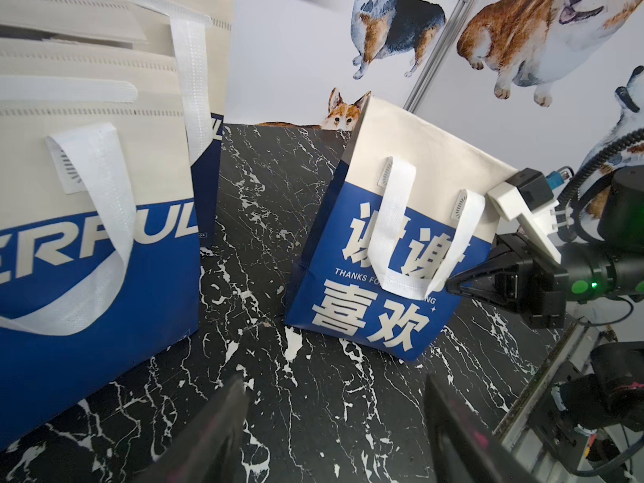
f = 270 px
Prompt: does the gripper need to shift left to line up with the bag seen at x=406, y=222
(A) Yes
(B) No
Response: (B) No

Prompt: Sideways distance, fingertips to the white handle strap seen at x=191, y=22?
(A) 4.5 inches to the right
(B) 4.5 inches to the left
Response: (B) 4.5 inches to the left

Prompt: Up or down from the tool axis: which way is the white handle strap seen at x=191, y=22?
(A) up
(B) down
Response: (A) up

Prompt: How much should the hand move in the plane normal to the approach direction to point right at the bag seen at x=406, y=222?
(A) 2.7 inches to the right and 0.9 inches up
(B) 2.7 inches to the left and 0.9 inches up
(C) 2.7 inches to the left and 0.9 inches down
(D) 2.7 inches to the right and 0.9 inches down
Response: (D) 2.7 inches to the right and 0.9 inches down

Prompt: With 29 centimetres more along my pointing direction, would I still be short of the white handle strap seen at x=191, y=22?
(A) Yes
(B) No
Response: (B) No

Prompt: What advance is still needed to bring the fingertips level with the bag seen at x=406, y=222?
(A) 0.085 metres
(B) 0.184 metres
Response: (B) 0.184 metres

